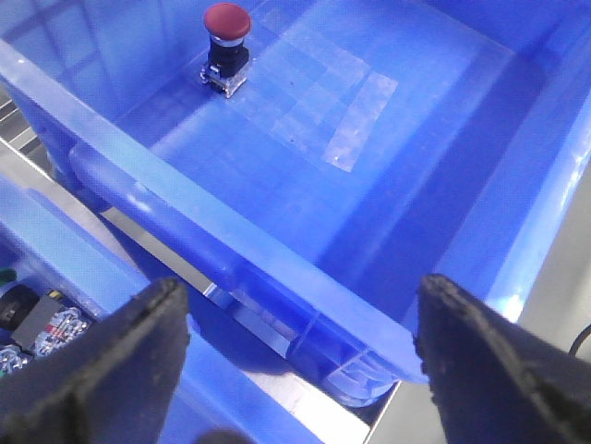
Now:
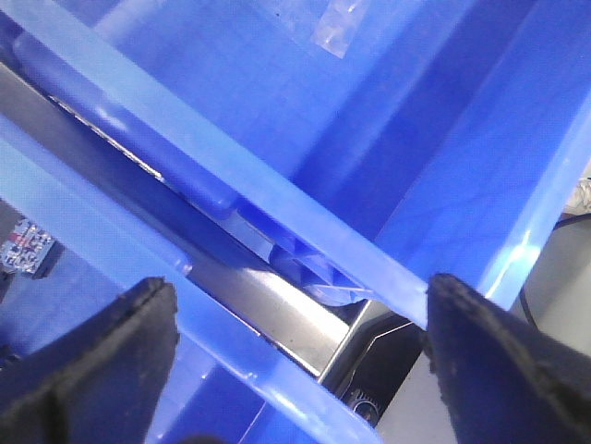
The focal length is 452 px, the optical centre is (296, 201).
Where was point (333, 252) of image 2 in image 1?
[322, 303]
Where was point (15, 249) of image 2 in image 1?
[49, 339]
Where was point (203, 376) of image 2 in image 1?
out of view
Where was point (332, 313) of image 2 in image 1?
[354, 414]
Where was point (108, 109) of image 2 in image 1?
[137, 195]
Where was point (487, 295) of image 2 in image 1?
hidden
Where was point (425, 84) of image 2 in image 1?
[428, 191]
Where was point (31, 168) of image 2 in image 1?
[71, 235]
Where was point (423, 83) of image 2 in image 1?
[427, 190]
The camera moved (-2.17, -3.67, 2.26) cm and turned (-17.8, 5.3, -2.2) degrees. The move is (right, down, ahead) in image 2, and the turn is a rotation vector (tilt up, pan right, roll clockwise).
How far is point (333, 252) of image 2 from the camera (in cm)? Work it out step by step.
Same point in image 1: (322, 303)
Lens distortion: small
Corrected for the turn = (322, 303) rotated by (17.8, -5.3, 2.2) degrees = (279, 161)
Parallax in y = 161 − 252 = -91 px
Pixels from centre = 161 − 201 = -40 px
Depth = (focal length × move down − pixels from centre × move ahead) ÷ parallax = (452 × (-3.67) − (-40) × 2.26) ÷ (-91) = (-1658.84 − (-90.4)) ÷ (-91) = -1568.44 ÷ (-91) = 17.2 cm
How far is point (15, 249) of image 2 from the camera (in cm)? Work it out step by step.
Same point in image 1: (49, 339)
Lens distortion: small
Corrected for the turn = (49, 339) rotated by (17.8, -5.3, 2.2) degrees = (1, 188)
Parallax in y = 188 − 249 = -61 px
Pixels from centre = 188 − 201 = -13 px
Depth = (focal length × move down − pixels from centre × move ahead) ÷ parallax = (452 × (-3.67) − (-13) × 2.26) ÷ (-61) = (-1658.84 − (-29.38)) ÷ (-61) = -1629.46 ÷ (-61) = 26.7 cm
